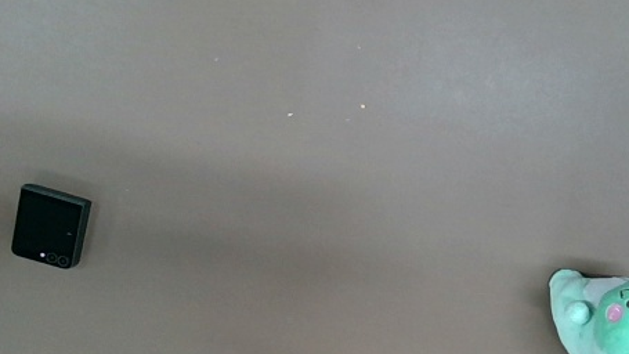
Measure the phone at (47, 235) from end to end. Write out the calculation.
Real size ≈ 8.6 cm
Opposite edges: (41, 262), (58, 191)
Size in the image = √((58 − 41)² + (262 − 191)²) = 73 px
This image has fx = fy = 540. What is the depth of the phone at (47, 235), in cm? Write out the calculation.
Distance from the camera = focal length × real size / size in the image = 540 × 8.6 / 73 = 63.6 cm
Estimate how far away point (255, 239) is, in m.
0.62
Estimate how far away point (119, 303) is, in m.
0.63
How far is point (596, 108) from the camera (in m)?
0.59
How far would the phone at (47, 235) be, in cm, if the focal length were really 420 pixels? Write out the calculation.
Distance from the camera = focal length × real size / size in the image = 420 × 8.6 / 73 = 49.5 cm
